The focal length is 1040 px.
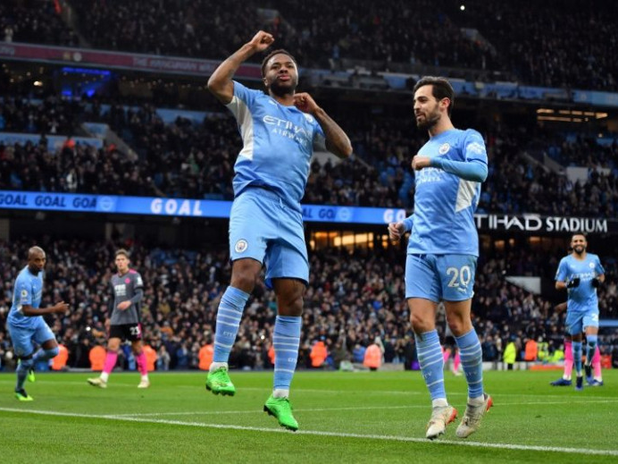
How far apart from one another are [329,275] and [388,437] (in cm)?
3488

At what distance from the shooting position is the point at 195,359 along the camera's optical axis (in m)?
33.6

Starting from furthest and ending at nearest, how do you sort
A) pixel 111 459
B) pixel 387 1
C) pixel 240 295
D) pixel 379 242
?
pixel 387 1 > pixel 379 242 > pixel 240 295 > pixel 111 459

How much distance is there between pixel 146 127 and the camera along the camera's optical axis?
43.6 m

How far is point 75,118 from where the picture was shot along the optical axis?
4287 cm

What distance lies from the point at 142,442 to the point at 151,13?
42.4m

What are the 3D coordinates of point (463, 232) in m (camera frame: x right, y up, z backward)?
(1.13, -0.01, -7.64)

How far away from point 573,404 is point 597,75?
44.8 m

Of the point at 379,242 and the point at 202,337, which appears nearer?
the point at 202,337

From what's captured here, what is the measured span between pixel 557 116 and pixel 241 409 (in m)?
47.1

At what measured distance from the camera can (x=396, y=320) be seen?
39.8 m

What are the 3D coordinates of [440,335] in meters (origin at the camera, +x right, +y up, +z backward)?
(4.74, -3.73, -37.63)

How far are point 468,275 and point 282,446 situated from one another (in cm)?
188

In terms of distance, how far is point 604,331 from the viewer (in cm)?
4424

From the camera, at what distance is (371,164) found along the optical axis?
157ft

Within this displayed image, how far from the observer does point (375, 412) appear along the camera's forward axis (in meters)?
11.1

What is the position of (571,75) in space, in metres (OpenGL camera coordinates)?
(13.52, 8.06, -54.00)

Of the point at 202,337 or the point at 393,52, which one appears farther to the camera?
the point at 393,52

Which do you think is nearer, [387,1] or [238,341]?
[238,341]

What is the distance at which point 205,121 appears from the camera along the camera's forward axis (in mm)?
45939

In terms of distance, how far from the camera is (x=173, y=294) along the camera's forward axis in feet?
123

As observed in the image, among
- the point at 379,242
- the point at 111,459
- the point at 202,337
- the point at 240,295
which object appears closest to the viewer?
the point at 111,459

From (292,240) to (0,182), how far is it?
103 feet
